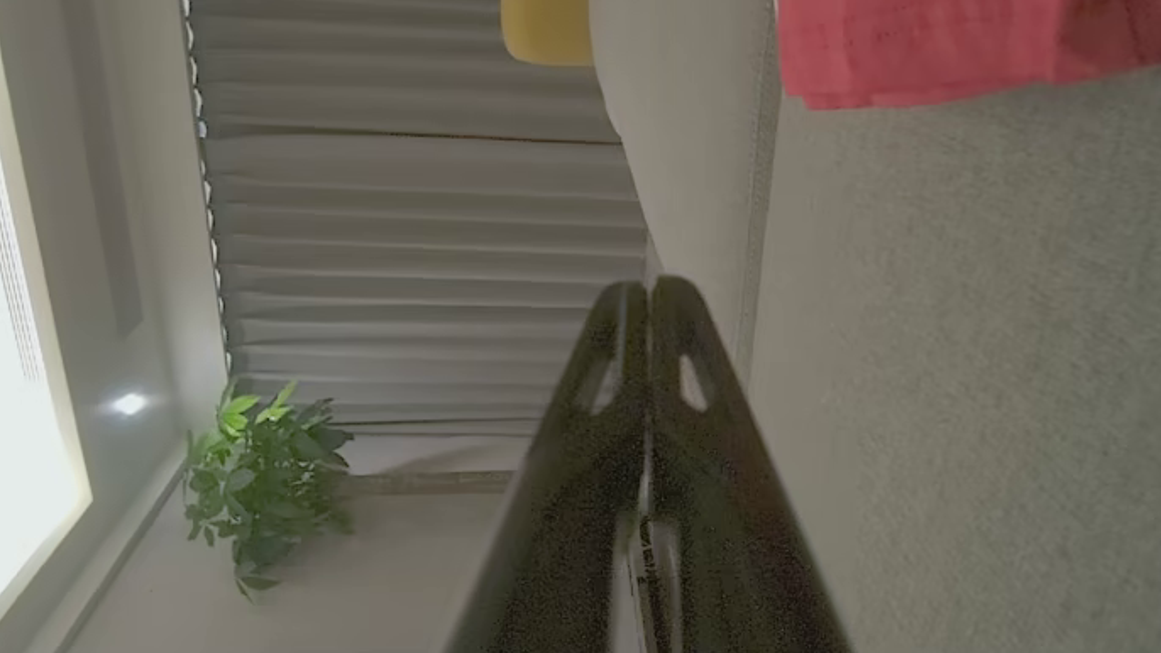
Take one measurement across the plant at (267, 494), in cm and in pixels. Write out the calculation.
Physical size ≈ 76.4 cm
Endpoints: (265, 589), (269, 402)
Apparent size = √((269 - 265)² + (589 - 402)²) = 187 px
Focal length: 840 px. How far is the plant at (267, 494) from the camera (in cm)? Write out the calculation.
Distance from the camera = focal length × physical size / apparent size = 840 × 76.4 / 187 = 343.2 cm
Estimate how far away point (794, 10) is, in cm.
22.7
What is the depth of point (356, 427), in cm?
430.1
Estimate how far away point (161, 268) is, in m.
3.895
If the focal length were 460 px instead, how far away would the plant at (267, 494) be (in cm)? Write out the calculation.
Distance from the camera = focal length × physical size / apparent size = 460 × 76.4 / 187 = 187.9 cm
